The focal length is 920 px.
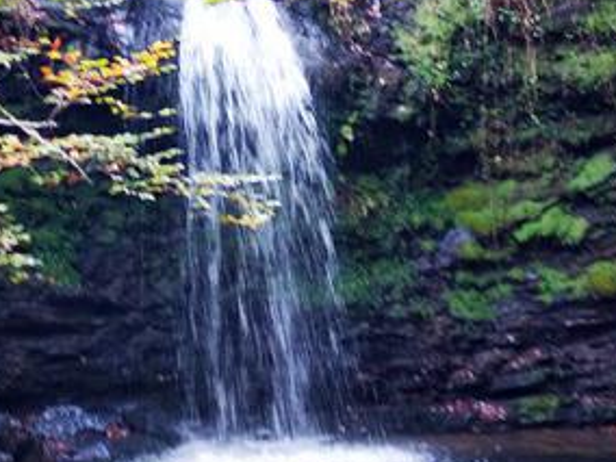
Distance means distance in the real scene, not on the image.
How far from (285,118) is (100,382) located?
2.96 m

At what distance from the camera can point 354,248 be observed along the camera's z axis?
906 centimetres

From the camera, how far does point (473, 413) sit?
826 cm

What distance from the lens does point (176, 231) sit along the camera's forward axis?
898cm

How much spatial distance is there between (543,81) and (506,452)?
3438mm

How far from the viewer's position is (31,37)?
312 inches

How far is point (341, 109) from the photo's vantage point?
29.7 ft

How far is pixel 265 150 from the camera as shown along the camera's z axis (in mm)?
8862

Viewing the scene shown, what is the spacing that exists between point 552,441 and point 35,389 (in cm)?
438

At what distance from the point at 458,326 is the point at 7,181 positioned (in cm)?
431

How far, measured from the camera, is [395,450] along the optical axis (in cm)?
751

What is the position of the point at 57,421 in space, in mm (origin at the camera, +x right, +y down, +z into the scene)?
(-2115, 1589, 8190)

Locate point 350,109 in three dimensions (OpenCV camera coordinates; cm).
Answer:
(42, -121, 903)

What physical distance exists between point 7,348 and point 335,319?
2.92 metres

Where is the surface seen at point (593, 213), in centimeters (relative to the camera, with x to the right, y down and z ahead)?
(258, -16, 822)

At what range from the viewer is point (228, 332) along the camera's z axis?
8868 mm

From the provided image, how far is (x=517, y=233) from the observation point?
8451mm

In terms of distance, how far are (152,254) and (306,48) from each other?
2513 mm
